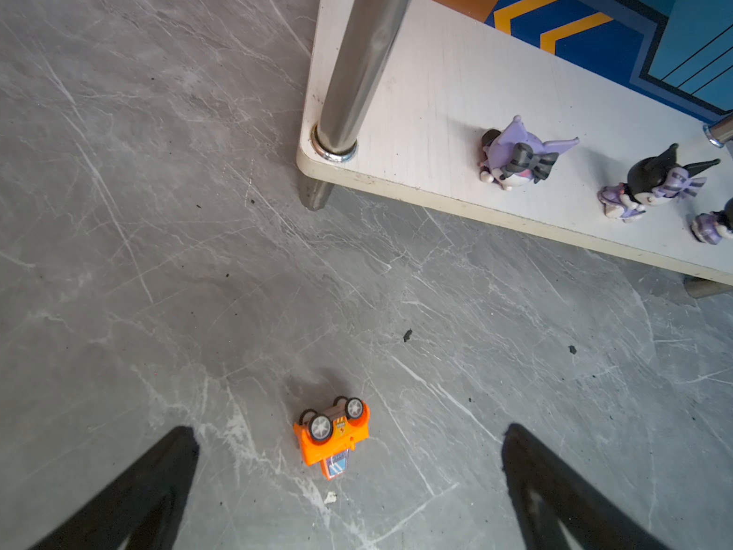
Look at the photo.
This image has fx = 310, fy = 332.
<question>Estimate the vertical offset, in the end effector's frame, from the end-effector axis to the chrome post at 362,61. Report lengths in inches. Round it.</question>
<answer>up 4 in</answer>
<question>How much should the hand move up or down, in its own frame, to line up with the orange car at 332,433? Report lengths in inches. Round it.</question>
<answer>down 3 in</answer>
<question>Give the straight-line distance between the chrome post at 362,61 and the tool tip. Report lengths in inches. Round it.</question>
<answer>approx. 5 in</answer>
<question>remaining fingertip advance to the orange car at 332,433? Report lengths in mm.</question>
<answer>approx. 57 mm</answer>
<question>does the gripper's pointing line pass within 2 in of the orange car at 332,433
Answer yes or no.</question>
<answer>no</answer>
